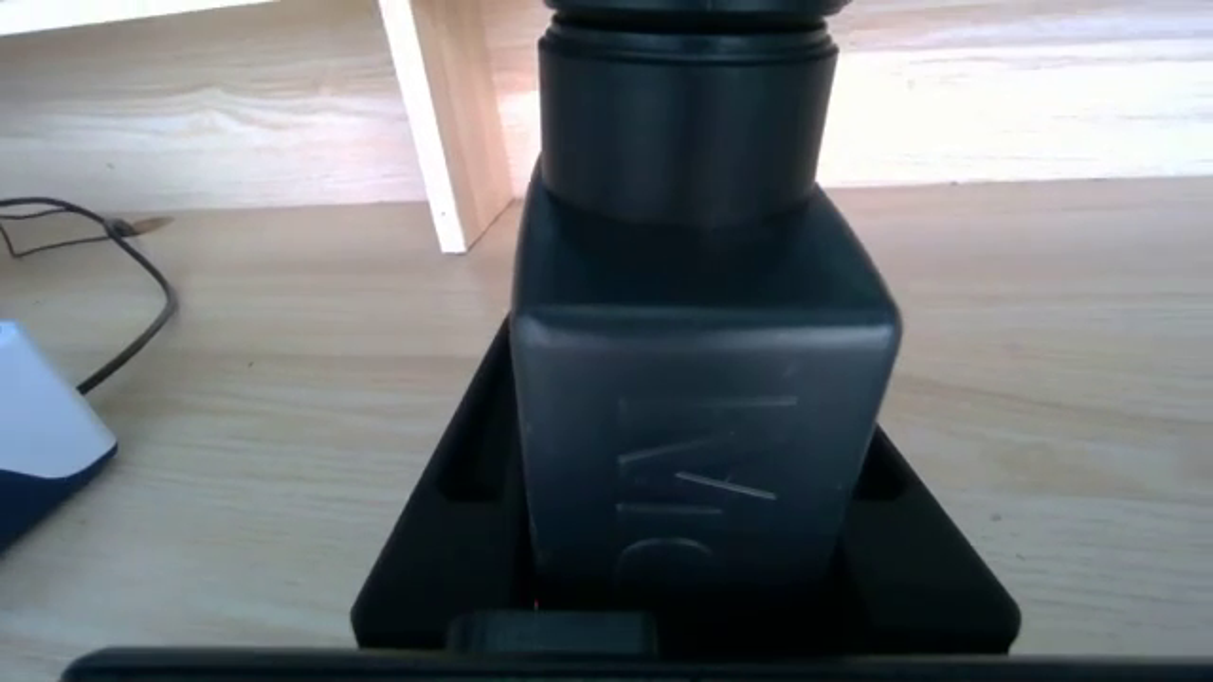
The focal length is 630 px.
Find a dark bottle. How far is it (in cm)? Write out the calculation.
Pixel: (706, 328)
Opposite edges: (514, 301), (891, 301)
Size in the image = 891 - 514 = 377 px
Actual size ≈ 3.6 cm
Depth = focal length × actual size / size in the image = 630 × 3.6 / 377 = 6.0 cm
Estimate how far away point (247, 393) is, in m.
0.298
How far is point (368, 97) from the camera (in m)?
0.475
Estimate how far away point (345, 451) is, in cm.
25.4
